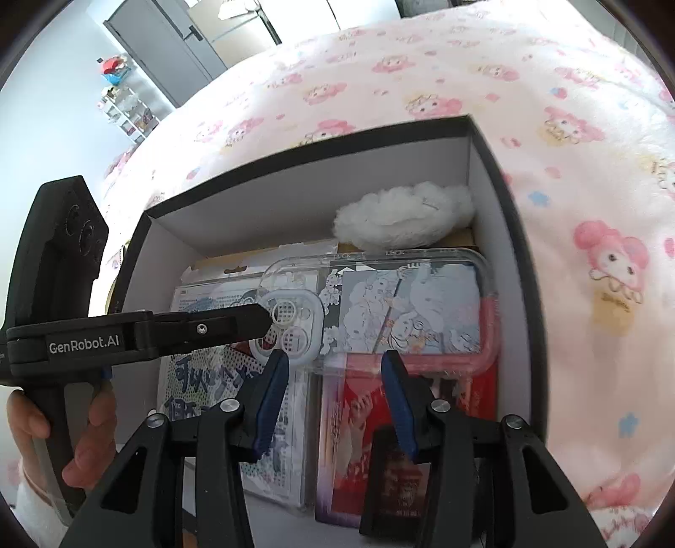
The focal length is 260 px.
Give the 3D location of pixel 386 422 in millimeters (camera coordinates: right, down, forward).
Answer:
(29, 75, 130)

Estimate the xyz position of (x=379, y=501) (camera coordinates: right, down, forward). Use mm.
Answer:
(26, 122, 109)

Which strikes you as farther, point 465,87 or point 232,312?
point 465,87

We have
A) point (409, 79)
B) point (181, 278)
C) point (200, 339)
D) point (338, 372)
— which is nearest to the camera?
point (200, 339)

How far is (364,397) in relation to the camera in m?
0.140

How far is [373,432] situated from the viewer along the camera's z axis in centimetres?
13.0

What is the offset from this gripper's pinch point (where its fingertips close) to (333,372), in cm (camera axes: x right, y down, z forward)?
(-0.1, 1.3, 1.8)

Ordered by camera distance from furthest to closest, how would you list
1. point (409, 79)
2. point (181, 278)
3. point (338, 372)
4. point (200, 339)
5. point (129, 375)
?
point (409, 79)
point (181, 278)
point (129, 375)
point (338, 372)
point (200, 339)

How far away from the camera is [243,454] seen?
6.4 centimetres

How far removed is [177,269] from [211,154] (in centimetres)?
28.2

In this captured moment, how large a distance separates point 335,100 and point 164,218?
0.319 meters

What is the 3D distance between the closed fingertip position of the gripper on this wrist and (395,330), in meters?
0.037

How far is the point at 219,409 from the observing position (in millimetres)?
73

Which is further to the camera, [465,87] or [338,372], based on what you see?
[465,87]

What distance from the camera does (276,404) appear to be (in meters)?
0.091

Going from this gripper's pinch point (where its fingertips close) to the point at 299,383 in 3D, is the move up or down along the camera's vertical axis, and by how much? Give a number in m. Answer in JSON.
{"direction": "down", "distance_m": 0.025}

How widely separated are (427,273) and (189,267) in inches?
9.15

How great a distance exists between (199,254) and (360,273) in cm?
21.0

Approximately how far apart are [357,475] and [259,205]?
8.04 inches

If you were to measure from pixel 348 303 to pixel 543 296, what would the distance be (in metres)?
0.141

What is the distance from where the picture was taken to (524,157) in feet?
0.625

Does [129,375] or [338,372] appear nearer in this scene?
[338,372]

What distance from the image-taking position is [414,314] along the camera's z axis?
14.0 cm

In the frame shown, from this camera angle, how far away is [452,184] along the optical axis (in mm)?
156

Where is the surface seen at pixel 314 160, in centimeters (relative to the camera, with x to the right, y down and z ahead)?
(-1.2, -8.2, 15.3)

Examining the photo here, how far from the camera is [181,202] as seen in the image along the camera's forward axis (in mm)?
194

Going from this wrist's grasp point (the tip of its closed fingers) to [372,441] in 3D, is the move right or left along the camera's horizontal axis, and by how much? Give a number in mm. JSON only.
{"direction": "right", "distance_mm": 21}
